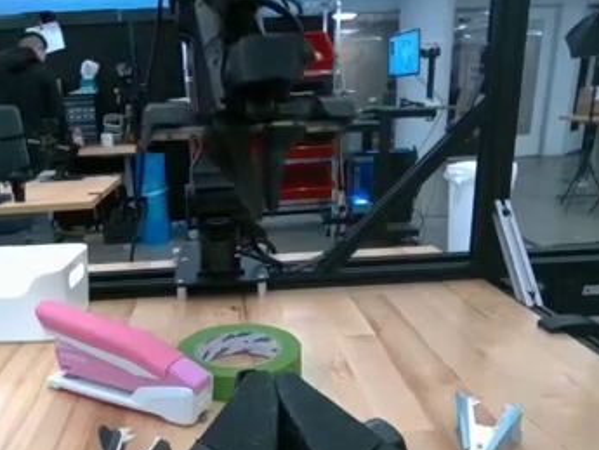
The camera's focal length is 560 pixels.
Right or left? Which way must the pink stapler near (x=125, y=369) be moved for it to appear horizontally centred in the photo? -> right
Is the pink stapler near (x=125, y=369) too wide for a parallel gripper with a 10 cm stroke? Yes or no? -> no
